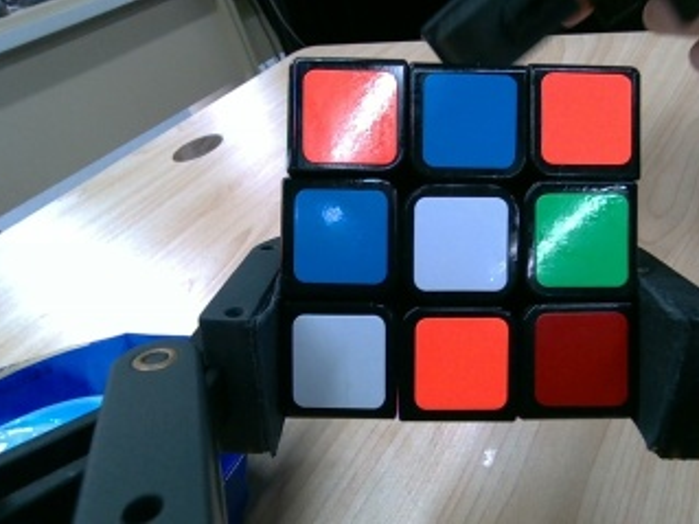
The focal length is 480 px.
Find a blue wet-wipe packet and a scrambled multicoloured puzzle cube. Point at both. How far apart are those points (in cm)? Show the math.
Blue wet-wipe packet: at (12, 402), depth ≈ 18.5 cm
Scrambled multicoloured puzzle cube: at (461, 200), depth ≈ 7.7 cm
Gap across the image ≈ 17.3 cm
Depth gap = 18.5 - 7.7 = 10.8 cm
Distance = √(gap across the image² + depth gap²) = √(17.3² + 10.8²) = 20.4 cm
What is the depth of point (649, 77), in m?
0.339
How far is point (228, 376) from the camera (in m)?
0.071
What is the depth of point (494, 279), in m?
0.077
